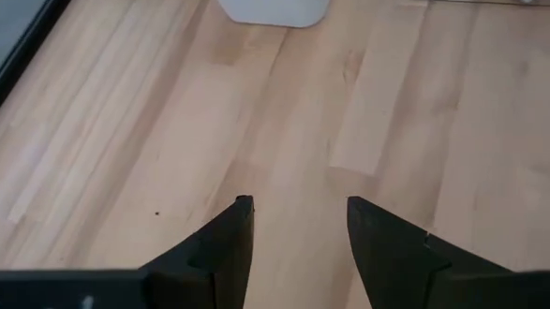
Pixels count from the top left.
<question>What is the depth value of pixel [133, 25]? A rough figure will do.</question>
<answer>17 inches.</answer>
<question>What is the depth value of pixel [421, 212]? A rough figure will do.</question>
<answer>10 inches.</answer>
<question>What is the depth value of pixel [126, 10]? A rough figure will do.</question>
<answer>17 inches.</answer>
<question>What is the depth value of pixel [480, 43]? A rough figure will do.</question>
<answer>11 inches.</answer>
